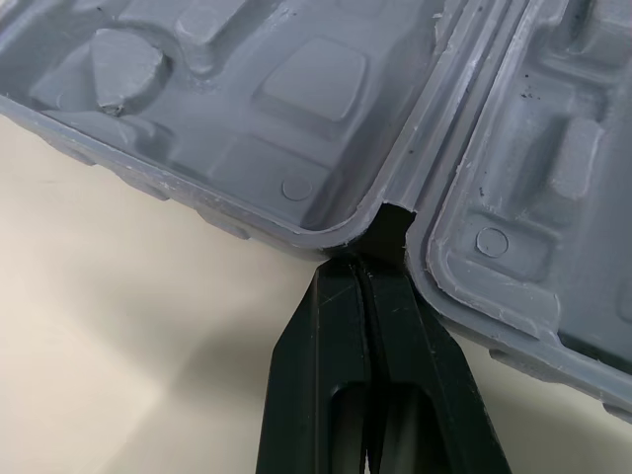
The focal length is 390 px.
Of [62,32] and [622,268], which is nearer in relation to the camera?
[622,268]

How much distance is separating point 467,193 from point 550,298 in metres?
0.027

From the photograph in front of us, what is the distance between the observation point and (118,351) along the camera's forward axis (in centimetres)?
9.9

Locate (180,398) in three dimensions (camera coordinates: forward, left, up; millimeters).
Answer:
(94, 34, -40)

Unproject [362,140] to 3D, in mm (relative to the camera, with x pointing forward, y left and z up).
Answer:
(104, -12, 26)

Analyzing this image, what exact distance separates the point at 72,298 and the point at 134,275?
0.019 m

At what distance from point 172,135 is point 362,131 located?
54 millimetres

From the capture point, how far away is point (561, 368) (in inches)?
2.75

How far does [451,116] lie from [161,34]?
9.1 cm

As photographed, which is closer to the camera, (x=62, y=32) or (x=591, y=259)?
(x=591, y=259)

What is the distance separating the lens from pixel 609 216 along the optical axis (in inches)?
3.72

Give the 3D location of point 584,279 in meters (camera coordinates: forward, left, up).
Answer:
(0.089, -0.063, -0.010)

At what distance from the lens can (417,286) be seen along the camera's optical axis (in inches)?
2.93

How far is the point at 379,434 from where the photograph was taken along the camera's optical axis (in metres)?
0.063

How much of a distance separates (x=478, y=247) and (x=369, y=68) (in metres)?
0.065

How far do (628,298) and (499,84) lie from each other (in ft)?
0.198

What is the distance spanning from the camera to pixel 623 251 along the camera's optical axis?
92 mm

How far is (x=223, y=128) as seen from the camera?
0.111 meters

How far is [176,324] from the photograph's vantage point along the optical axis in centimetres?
10.0

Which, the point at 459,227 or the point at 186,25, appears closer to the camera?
the point at 459,227

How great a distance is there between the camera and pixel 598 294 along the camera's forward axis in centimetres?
8.8
